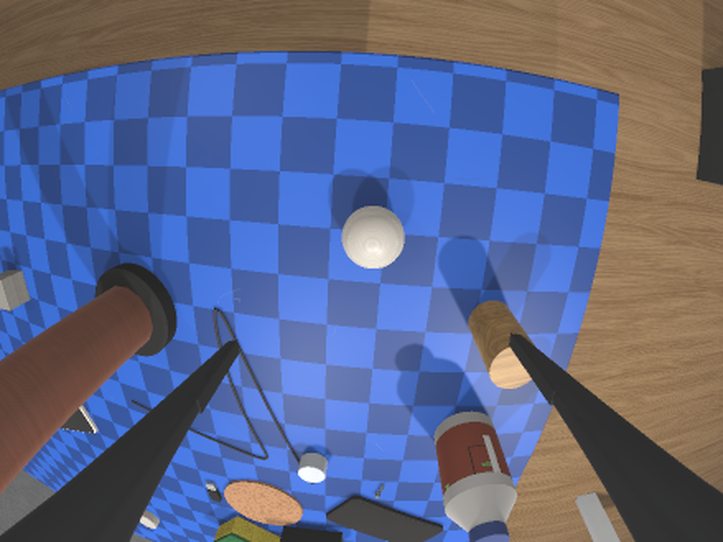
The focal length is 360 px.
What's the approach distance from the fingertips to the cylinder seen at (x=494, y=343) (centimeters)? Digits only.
10.5
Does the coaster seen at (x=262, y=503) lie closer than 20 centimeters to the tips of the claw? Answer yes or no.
no
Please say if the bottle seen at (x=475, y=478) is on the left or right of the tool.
right
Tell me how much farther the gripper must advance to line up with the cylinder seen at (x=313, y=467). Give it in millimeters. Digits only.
153
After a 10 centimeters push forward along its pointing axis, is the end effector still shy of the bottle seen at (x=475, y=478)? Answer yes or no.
no
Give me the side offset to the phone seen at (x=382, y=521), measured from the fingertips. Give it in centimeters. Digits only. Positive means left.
-1.3
